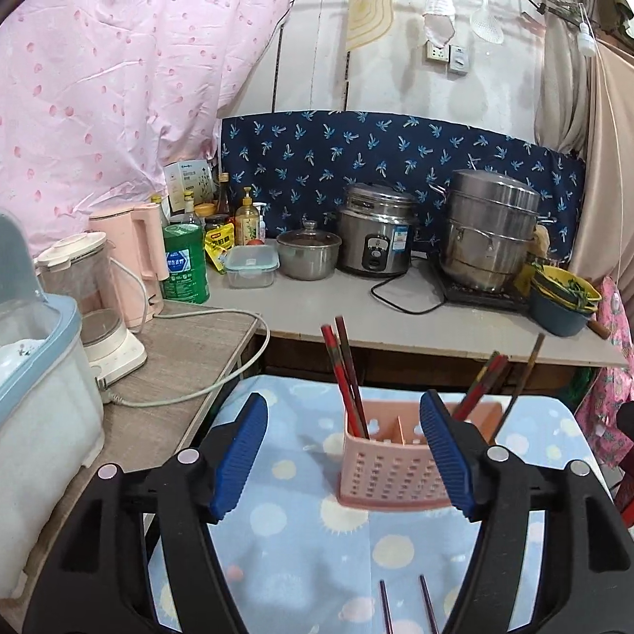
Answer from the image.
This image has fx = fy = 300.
From the lens, the steel steamer pot at x=491, y=210 is about 66.5 cm away.
The real width of the small pot at x=307, y=251 is roughly 17.5 cm.
Measured in 3D, the distance from the steel steamer pot at x=491, y=210 to the blender at x=87, y=263 is 86.6 cm.
